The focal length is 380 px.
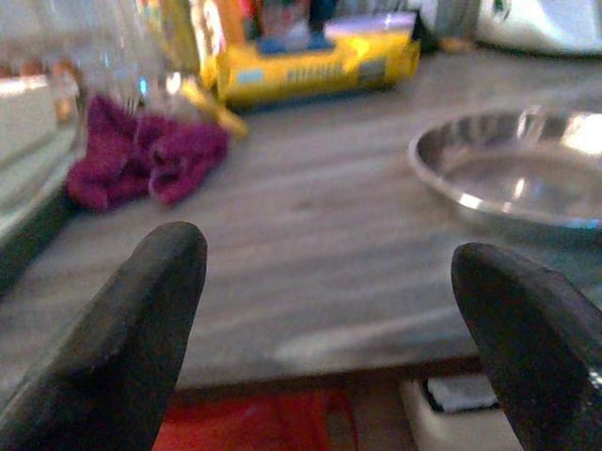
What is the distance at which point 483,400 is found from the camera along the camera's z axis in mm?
608

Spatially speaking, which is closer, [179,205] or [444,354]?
[444,354]

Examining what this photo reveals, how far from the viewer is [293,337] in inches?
6.55

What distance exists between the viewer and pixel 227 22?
1.730 feet

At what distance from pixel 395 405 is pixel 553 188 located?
780 mm

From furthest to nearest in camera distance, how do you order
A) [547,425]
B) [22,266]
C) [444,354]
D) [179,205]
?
[179,205] > [22,266] > [444,354] > [547,425]

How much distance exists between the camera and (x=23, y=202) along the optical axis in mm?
258

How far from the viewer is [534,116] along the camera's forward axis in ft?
0.87

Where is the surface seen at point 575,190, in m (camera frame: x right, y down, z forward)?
(0.163, -0.020, 0.225)

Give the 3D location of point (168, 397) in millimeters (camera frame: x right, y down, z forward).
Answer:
(-28, 36, 77)

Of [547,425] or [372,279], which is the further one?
[372,279]

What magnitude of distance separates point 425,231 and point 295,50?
1.013ft

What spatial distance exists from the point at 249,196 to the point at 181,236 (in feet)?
0.62

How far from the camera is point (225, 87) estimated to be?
40.7 cm

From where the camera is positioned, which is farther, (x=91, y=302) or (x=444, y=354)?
(x=444, y=354)

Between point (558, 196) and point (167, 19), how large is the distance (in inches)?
24.98

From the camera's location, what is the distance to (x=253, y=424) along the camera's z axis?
0.41m

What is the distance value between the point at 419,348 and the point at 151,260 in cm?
12.7

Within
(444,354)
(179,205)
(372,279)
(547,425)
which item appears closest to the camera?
(547,425)

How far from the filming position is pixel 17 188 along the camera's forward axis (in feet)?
0.91

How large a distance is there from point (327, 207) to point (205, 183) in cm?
10.8

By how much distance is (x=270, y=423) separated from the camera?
419 mm

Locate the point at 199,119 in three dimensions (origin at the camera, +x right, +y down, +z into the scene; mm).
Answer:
(-96, -95, 346)
